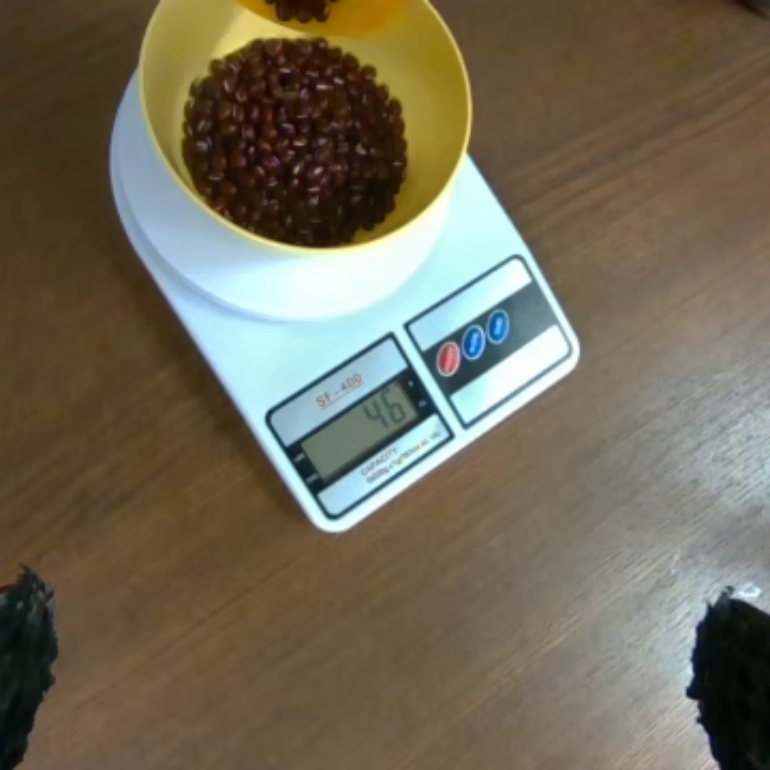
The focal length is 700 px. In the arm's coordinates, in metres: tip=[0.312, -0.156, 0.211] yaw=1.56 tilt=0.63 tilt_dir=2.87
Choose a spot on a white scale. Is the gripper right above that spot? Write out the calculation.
White scale: at (377, 356)
Spot straight below the gripper: (289, 534)
Gap right in the image ≈ 0.035 m
Gap up in the image ≈ 0.078 m
Image right, in the arm's axes = (cos(yaw), sin(yaw)) = (cos(1.56), sin(1.56)) = (0.011, 1.000)
Image up, in the arm's axes = (-sin(yaw), cos(yaw)) = (-1.000, 0.011)
Move = gap right * image right + gap up * image up = 0.035 * (0.011, 1.000) + 0.078 * (-1.000, 0.011) = (-0.078, 0.036) m
Goal = tip + move = (0.312, -0.156) + (-0.078, 0.036) = (0.234, -0.120) m
Distance to move = sqrt((-0.078)^2 + 0.036^2) = 0.086 m
Lined up (within 0.02 m)? 0.086 >= 0.02, so no
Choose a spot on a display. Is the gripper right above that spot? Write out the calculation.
Display: at (381, 416)
Spot straight below the gripper: (289, 534)
Gap right in the image ≈ 0.038 m
Gap up in the image ≈ 0.052 m
Image right, in the arm's axes = (cos(yaw), sin(yaw)) = (cos(1.56), sin(1.56)) = (0.011, 1.000)
Image up, in the arm's axes = (-sin(yaw), cos(yaw)) = (-1.000, 0.011)
Move = gap right * image right + gap up * image up = 0.038 * (0.011, 1.000) + 0.052 * (-1.000, 0.011) = (-0.052, 0.039) m
Goal = tip + move = (0.312, -0.156) + (-0.052, 0.039) = (0.260, -0.117) m
Distance to move = sqrt((-0.052)^2 + 0.039^2) = 0.065 m
Lined up (within 0.02 m)? 0.065 >= 0.02, so no
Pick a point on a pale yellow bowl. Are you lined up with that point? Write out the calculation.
Pale yellow bowl: at (411, 52)
Spot straight below the gripper: (289, 534)
Gap right in the image ≈ 0.038 m
Gap up in the image ≈ 0.194 m
Image right, in the arm's axes = (cos(yaw), sin(yaw)) = (cos(1.56), sin(1.56)) = (0.011, 1.000)
Image up, in the arm's axes = (-sin(yaw), cos(yaw)) = (-1.000, 0.011)
Move = gap right * image right + gap up * image up = 0.038 * (0.011, 1.000) + 0.194 * (-1.000, 0.011) = (-0.194, 0.040) m
Goal = tip + move = (0.312, -0.156) + (-0.194, 0.040) = (0.118, -0.116) m
Distance to move = sqrt((-0.194)^2 + 0.040^2) = 0.198 m
Lined up (within 0.02 m)? 0.198 >= 0.02, so no
